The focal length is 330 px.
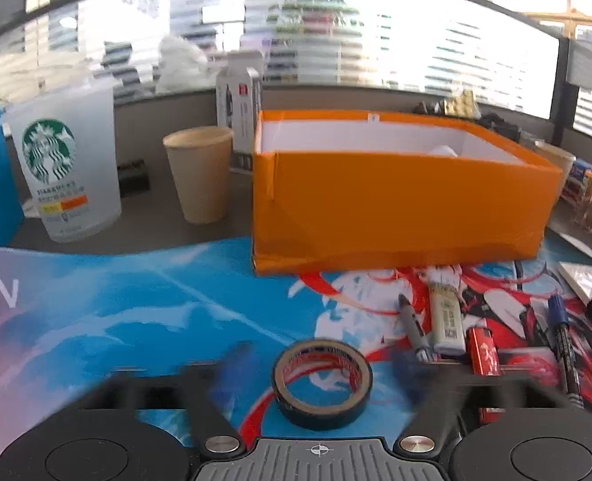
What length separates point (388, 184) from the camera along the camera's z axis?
0.23 m

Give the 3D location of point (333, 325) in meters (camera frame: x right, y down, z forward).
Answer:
(0.026, 0.058, 0.222)

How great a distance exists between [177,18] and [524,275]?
572 millimetres

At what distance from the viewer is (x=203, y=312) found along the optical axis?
233 millimetres

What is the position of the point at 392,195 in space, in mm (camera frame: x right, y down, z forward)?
(70, -33, 236)

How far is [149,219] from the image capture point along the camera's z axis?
1.216ft

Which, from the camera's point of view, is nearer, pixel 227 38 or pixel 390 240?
pixel 390 240

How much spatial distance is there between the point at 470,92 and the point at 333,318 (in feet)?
1.73

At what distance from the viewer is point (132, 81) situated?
44.4 centimetres

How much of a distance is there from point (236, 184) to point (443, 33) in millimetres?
447

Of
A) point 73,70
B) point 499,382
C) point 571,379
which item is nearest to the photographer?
point 499,382

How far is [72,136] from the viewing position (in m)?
0.28

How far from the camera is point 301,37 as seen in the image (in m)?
0.45

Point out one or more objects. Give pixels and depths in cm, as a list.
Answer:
- black tape roll (322, 384): 17.9 cm
- red lighter (483, 351): 18.0 cm
- open orange box (392, 191): 23.4 cm
- white lighter (447, 320): 20.9 cm
- paper cup (200, 175): 32.7 cm

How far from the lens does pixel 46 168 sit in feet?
0.91

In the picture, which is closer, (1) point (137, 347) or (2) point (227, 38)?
(1) point (137, 347)

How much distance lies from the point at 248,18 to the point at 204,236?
1.152 ft

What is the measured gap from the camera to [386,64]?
49.2 centimetres
